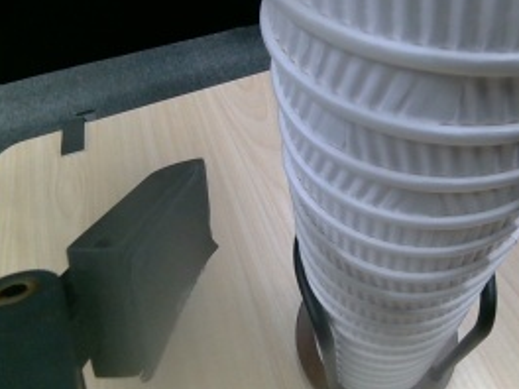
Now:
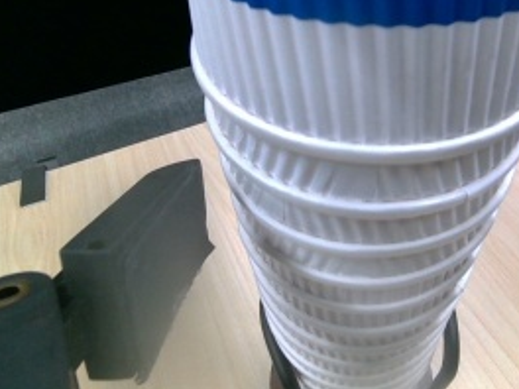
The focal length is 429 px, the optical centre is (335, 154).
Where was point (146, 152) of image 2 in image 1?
[179, 108]
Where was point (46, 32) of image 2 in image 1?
out of view
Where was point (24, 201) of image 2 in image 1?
[65, 150]
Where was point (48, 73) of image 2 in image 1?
[87, 36]
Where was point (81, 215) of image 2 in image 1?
[118, 165]
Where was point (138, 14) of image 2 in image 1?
out of view
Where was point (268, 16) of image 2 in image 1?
out of view
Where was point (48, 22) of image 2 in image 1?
out of view
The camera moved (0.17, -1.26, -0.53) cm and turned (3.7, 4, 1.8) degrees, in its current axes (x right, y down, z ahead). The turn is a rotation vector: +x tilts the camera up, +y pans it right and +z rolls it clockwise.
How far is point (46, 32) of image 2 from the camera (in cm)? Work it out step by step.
In image 1: out of view, so can't triangulate
Depth ~ 114.4 cm
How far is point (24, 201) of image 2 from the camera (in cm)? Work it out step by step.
In image 1: (65, 150)
Lens distortion: small
Without the rotation = (65, 150) rotated by (-3.7, -4, -1.8) degrees = (21, 188)
Parallax in y = 188 - 201 = -13 px
Pixels from centre = 188 - 154 = 34 px
Depth = (focal length * move down - pixels from centre * move ahead) / parallax = (429 * (-1.26) - 34 * (-0.53)) / (-13) = (-540.54 - (-18.02)) / (-13) = -522.52 / (-13) = 40.2 cm
